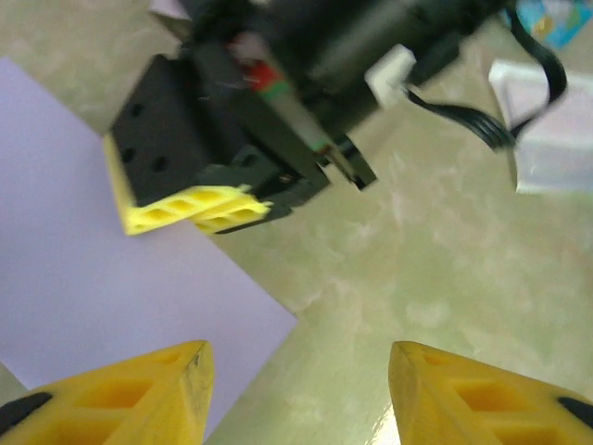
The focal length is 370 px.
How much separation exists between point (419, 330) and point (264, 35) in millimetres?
166

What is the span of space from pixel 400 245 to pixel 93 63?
22.4 centimetres

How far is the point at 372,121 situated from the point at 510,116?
0.363 ft

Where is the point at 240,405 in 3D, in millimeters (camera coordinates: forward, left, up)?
(167, 26, -85)

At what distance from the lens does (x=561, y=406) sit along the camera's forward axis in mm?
60

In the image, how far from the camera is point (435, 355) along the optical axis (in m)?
0.08

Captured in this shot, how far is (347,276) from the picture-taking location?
0.20m

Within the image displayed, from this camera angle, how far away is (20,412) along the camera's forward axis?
6.0 cm

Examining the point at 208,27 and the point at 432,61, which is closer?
the point at 208,27

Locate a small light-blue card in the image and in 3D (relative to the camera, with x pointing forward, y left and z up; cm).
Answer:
[556,19], at (30.8, -22.2, 17.3)

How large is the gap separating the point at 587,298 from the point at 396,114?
0.552 feet

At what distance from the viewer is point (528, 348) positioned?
20.3 cm

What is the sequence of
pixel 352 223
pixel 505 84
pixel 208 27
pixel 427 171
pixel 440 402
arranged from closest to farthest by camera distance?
1. pixel 440 402
2. pixel 208 27
3. pixel 352 223
4. pixel 427 171
5. pixel 505 84

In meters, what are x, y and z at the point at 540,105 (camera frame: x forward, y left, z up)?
(0.277, -0.188, 0.090)

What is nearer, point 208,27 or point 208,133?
point 208,27

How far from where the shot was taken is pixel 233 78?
92 millimetres

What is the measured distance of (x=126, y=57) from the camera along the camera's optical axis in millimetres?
237

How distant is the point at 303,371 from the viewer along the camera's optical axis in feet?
0.58
